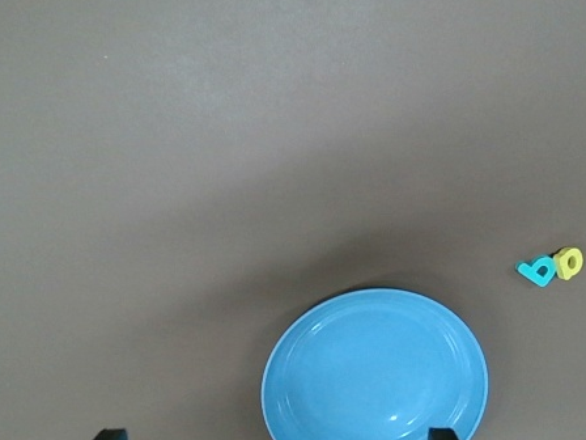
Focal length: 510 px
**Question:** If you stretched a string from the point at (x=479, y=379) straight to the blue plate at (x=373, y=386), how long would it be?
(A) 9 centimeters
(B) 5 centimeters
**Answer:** (A)

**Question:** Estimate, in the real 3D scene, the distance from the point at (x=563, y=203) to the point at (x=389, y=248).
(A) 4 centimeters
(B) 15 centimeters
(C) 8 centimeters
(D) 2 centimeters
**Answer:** (B)

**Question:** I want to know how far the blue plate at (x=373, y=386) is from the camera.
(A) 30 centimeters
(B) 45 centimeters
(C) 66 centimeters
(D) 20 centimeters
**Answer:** (B)

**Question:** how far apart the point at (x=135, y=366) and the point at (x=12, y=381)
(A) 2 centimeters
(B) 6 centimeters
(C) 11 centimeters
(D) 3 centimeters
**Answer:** (C)

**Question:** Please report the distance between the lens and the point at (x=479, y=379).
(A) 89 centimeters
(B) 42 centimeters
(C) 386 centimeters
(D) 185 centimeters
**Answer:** (B)

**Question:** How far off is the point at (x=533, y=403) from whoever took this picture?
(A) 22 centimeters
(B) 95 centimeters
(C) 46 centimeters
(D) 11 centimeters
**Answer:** (C)

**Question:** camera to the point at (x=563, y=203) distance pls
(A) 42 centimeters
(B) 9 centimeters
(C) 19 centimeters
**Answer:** (A)

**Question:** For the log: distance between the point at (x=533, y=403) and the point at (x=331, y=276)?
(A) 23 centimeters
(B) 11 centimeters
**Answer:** (A)

